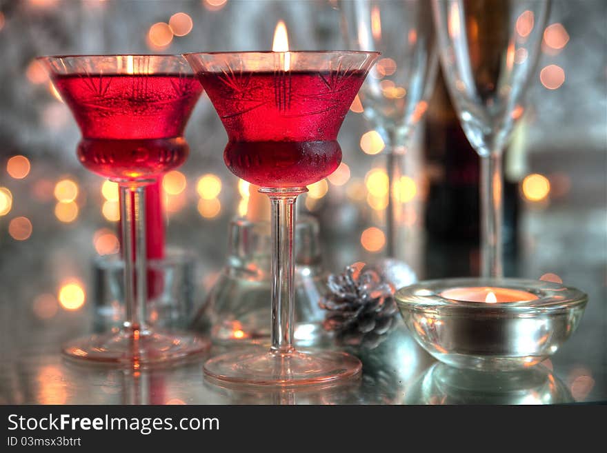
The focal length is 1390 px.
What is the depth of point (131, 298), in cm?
62.1
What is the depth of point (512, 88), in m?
0.638
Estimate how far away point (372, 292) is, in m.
0.619
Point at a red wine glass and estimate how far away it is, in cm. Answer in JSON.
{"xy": [281, 162], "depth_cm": 53.8}
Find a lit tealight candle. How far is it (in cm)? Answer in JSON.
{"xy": [488, 294], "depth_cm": 57.2}
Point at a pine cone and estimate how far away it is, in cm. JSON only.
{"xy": [359, 306], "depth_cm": 61.4}
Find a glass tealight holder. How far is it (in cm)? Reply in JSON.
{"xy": [491, 320], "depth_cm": 54.3}
